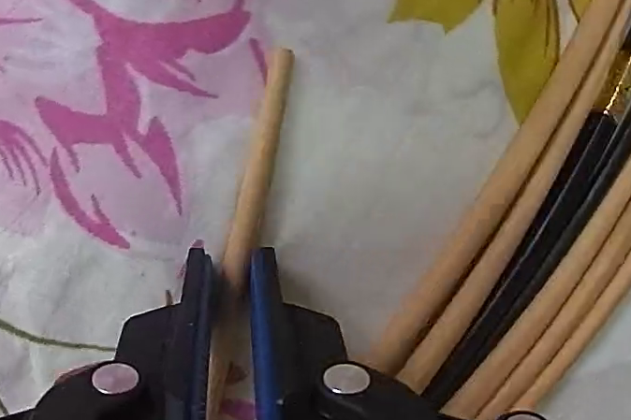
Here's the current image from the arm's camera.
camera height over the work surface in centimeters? It's 12.6 cm up.
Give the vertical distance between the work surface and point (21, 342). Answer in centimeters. Its height is 0.0 cm.
